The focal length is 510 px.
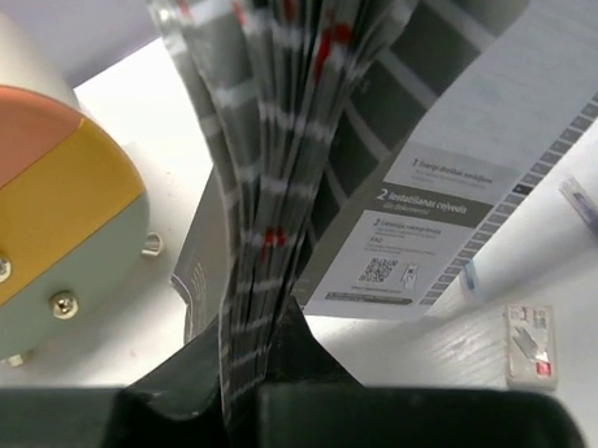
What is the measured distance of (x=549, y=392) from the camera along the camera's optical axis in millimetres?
347

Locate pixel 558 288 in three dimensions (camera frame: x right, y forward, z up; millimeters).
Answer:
(191, 378, -48)

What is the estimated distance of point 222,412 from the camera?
74 millimetres

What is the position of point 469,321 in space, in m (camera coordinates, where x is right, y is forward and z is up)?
(0.128, 0.381, -0.073)

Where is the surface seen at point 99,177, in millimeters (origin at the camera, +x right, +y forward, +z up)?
(-141, 357, 33)

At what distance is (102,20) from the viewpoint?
1.937 feet

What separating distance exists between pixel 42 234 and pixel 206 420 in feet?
1.110

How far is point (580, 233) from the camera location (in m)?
0.394

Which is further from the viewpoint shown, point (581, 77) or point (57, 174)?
point (57, 174)

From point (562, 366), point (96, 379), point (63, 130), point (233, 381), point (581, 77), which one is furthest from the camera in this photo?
point (96, 379)

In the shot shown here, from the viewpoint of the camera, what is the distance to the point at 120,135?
56.2cm

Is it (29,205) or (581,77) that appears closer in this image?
(581,77)

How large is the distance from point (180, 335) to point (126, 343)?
5.1 cm

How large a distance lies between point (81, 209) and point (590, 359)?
373 millimetres

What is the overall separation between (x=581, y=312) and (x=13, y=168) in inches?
15.60

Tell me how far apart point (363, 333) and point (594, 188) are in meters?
0.215

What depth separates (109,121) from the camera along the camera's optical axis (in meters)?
0.576

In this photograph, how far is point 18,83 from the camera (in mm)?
296

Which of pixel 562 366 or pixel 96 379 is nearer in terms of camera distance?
pixel 562 366

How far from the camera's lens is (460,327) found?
0.381 meters

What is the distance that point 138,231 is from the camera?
1.365 ft

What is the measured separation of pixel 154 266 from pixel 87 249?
8.7 centimetres

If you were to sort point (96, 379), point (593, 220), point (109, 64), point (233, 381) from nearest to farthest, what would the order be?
point (233, 381) < point (593, 220) < point (96, 379) < point (109, 64)
